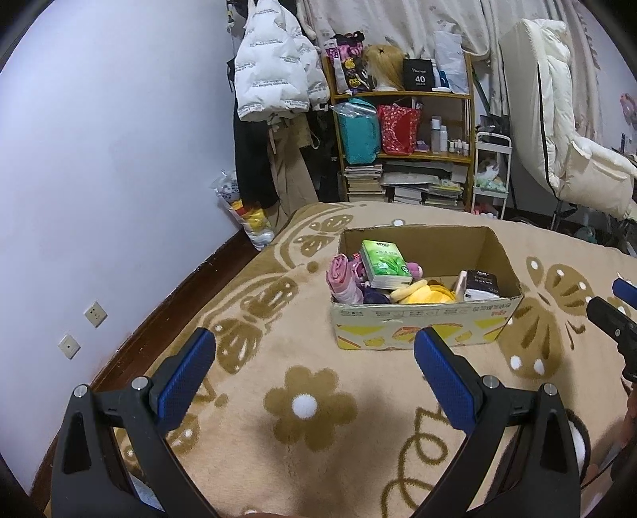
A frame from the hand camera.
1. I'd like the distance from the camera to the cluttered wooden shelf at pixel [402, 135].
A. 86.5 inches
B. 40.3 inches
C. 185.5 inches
B.
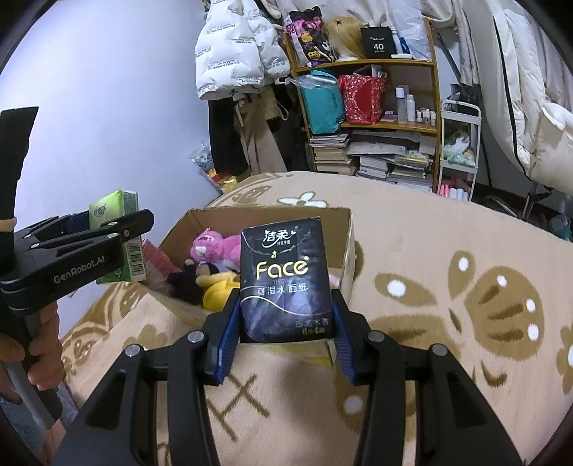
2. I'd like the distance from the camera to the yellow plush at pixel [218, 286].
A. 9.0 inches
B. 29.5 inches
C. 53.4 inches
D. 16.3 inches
A.
